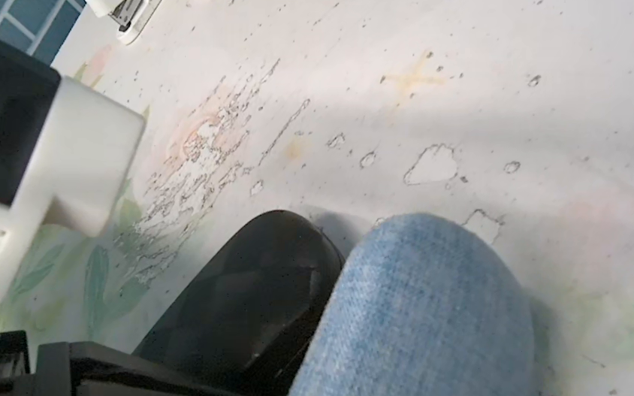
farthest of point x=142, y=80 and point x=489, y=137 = point x=142, y=80
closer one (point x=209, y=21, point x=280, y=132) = point x=280, y=132
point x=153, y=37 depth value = 432 mm
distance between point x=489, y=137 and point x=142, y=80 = 291 mm
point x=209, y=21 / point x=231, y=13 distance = 22 mm
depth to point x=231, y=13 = 377 mm
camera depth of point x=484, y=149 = 208 mm
